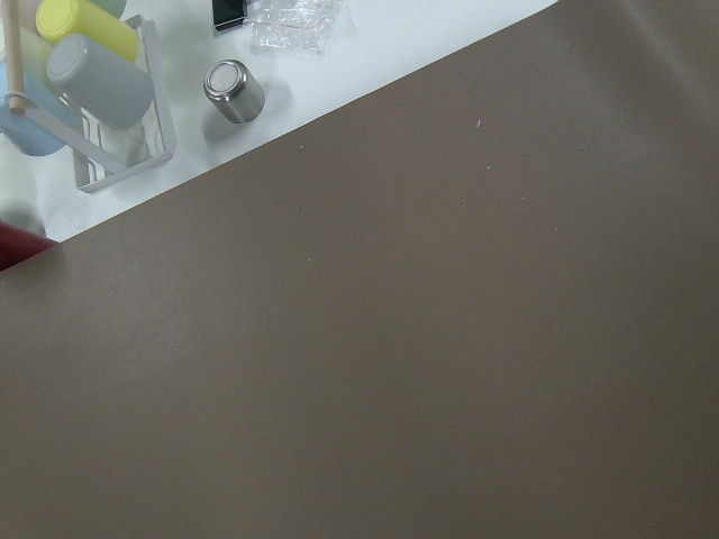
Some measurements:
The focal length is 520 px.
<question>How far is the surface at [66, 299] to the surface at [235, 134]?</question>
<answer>0.27 m</answer>
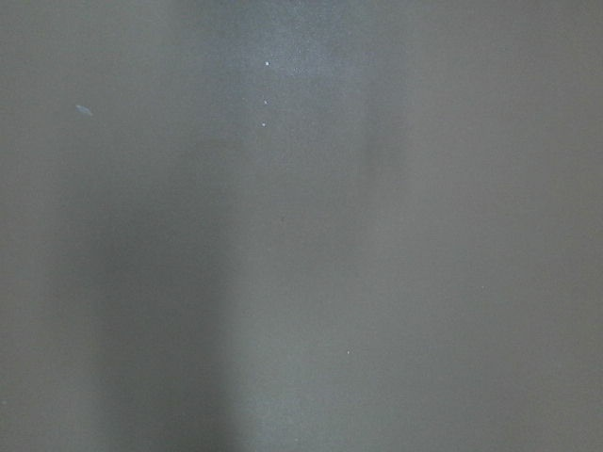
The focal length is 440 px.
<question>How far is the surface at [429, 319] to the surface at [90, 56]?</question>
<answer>0.32 m</answer>
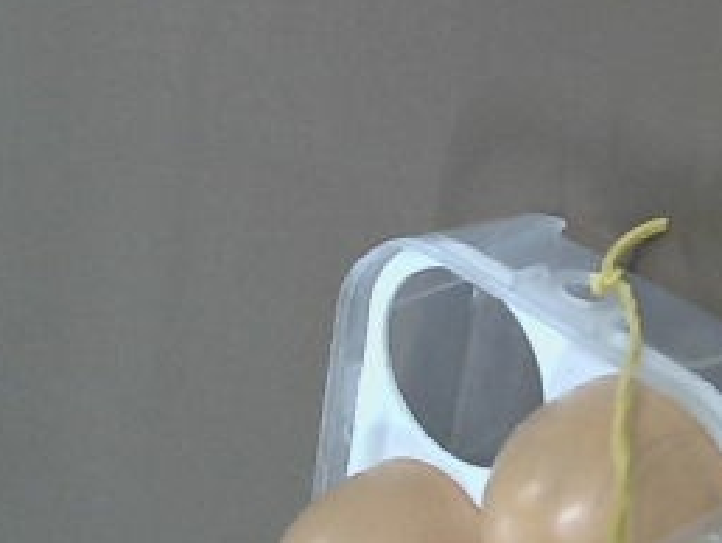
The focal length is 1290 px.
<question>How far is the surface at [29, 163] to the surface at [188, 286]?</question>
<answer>0.08 m</answer>
